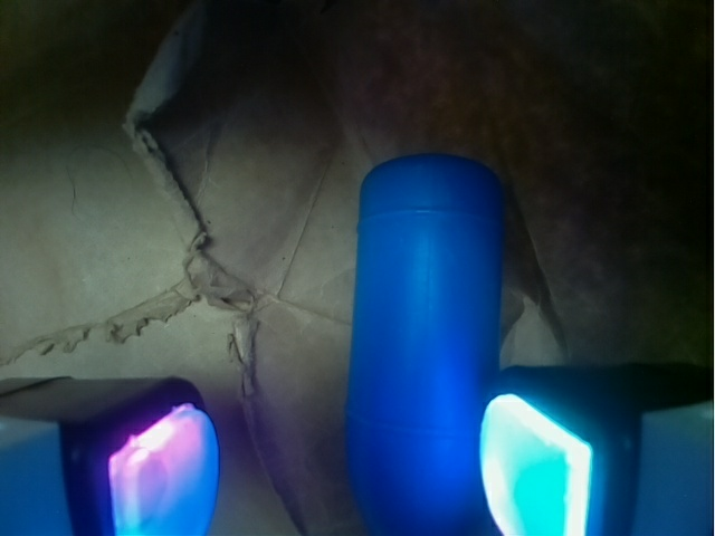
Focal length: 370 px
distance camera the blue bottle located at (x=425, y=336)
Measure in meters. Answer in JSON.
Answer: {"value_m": 0.074}
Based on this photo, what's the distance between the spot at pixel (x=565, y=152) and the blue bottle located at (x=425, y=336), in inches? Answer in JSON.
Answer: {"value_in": 2.5}
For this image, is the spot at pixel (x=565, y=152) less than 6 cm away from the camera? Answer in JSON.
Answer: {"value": false}
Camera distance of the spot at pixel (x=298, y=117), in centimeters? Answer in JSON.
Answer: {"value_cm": 10.2}
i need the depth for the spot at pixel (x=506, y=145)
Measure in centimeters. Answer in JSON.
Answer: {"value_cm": 9.7}
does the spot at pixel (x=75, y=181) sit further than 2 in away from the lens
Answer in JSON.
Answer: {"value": true}
